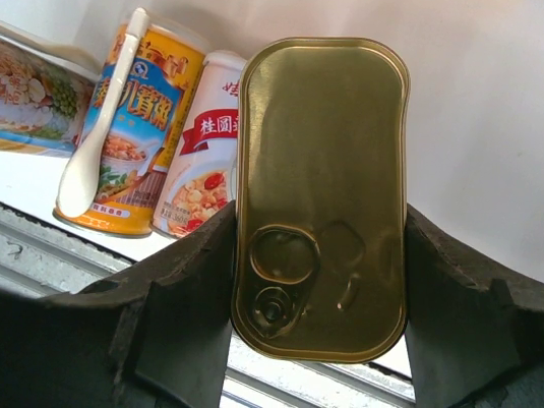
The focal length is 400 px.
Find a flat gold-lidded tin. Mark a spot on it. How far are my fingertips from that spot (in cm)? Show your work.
Where the fingertips would meet: pixel (319, 208), depth: about 14.9 cm
Flat gold-lidded tin: pixel (321, 195), depth: about 12.5 cm
Forward = object depth - fingertip depth = 12.5 - 14.9 = -2.4 cm
Right of the fingertips: about 0.1 cm
Down from the fingertips: about -0.7 cm
Total distance = sqrt(forward^2 + right^2 + down^2) = sqrt((-2.4)^2 + 0.1^2 + (-0.7)^2) = 2.5 cm
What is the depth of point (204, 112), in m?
0.248
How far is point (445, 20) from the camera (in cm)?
30.8
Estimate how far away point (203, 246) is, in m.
0.099
